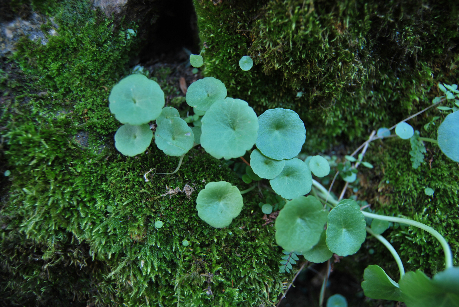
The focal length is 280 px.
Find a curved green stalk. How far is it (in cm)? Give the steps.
Pixel: (422, 226)
Edges: (362, 211), (452, 254)
Span in the image = √((452 - 362)² + (254 - 211)²) = 100 px
Real span ≈ 5.8 cm
Depth = focal length · real span / span in the image = 280 · 5.8 / 100 = 16.2 cm
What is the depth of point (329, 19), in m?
0.154
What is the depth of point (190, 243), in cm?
16.6
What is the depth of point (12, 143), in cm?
15.3
